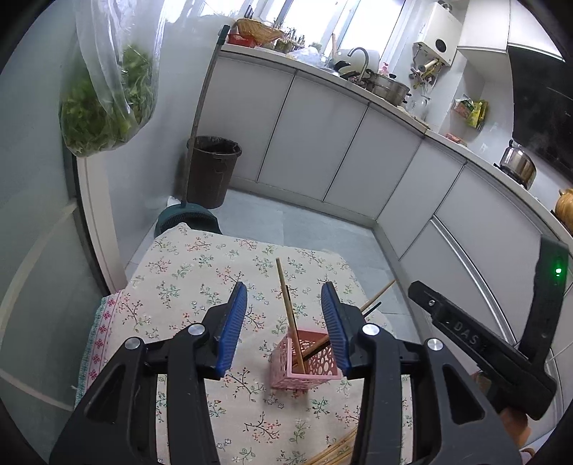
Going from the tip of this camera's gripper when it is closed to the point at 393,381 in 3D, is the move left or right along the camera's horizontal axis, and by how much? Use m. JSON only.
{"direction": "right", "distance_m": 0.034}

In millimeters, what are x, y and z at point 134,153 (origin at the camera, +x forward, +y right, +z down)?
(500, -442, -235)

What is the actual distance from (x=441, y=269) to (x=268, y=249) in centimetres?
78.7

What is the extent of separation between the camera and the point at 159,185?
787mm

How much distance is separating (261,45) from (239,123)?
2.590ft

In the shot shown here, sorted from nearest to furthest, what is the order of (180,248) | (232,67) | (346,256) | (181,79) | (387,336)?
1. (387,336)
2. (180,248)
3. (181,79)
4. (232,67)
5. (346,256)

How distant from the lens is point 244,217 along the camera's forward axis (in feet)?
3.553

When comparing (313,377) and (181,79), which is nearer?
(313,377)

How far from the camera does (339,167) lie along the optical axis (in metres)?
1.170

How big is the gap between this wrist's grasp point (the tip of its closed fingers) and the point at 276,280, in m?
0.349

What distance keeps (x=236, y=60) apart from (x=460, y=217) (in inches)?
49.10

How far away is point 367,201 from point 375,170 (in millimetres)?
214

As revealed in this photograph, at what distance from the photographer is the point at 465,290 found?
0.637m

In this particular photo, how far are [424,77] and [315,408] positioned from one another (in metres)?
2.065

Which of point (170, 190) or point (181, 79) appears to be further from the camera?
point (170, 190)

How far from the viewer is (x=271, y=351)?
345mm

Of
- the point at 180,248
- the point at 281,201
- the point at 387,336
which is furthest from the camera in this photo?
the point at 281,201

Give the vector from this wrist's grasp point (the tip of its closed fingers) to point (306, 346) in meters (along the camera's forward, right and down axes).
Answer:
(0.180, 0.031, 0.139)

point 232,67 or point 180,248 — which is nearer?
point 180,248

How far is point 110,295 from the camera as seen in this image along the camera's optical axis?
1.079 ft

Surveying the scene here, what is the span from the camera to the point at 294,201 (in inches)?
51.30

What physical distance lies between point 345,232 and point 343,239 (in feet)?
0.261

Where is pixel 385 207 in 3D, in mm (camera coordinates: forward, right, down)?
(1317, 641, -170)

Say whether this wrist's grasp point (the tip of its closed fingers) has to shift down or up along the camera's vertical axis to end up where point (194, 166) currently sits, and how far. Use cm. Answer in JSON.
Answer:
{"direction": "up", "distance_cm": 32.9}

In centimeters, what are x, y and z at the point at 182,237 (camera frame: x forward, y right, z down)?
(47.9, -24.6, 0.7)

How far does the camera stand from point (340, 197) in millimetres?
1293

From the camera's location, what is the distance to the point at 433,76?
1150 millimetres
